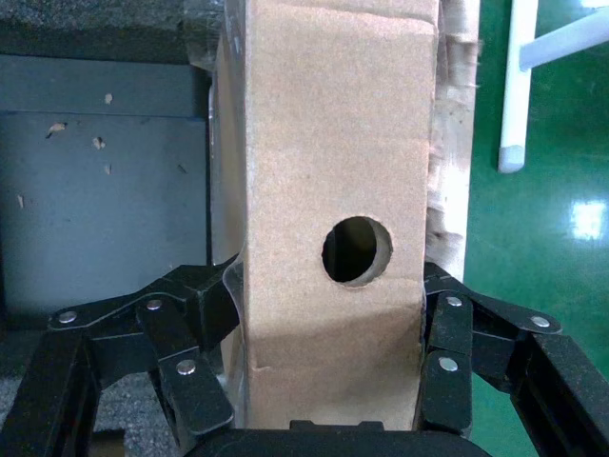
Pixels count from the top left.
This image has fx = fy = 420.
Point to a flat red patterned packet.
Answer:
flat red patterned packet not visible
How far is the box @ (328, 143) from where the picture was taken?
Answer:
approximately 10.6cm
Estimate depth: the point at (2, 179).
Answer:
approximately 32.2cm
